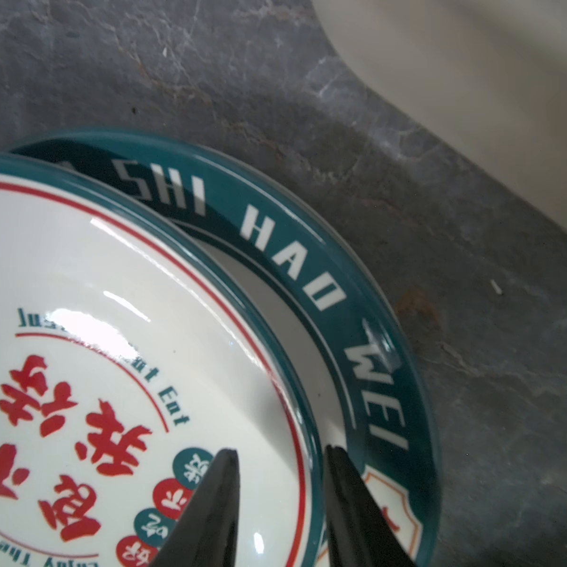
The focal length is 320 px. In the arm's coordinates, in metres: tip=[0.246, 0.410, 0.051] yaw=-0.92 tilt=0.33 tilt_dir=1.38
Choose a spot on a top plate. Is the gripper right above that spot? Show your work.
Top plate: at (76, 359)
Spot straight below the gripper: (278, 448)
Gap right in the image ~ -0.073 m
Gap up in the image ~ 0.020 m
Image right, in the arm's axes = (cos(yaw), sin(yaw)) = (cos(-0.92), sin(-0.92)) = (0.606, -0.796)
Image up, in the arm's axes = (-sin(yaw), cos(yaw)) = (0.796, 0.606)
Move = gap right * image right + gap up * image up = -0.073 * (0.606, -0.796) + 0.020 * (0.796, 0.606) = (-0.028, 0.070) m
New position = tip + move = (0.246, 0.410) + (-0.028, 0.070) = (0.218, 0.480) m
Length of the move = sqrt((-0.028)**2 + 0.070**2) = 0.075 m
Lined up (within 0.02 m)? 0.075 >= 0.02, so no
